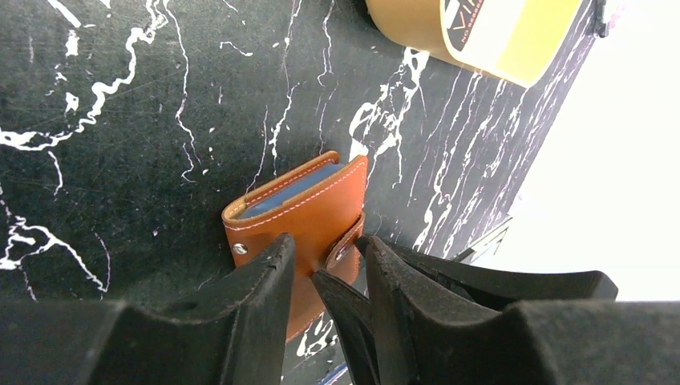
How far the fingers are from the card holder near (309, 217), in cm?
Approximately 1.7 centimetres.
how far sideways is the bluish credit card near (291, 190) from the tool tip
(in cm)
Estimate: 1.7 centimetres left.
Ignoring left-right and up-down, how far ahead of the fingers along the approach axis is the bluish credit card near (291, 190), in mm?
Around 24 millimetres to go.
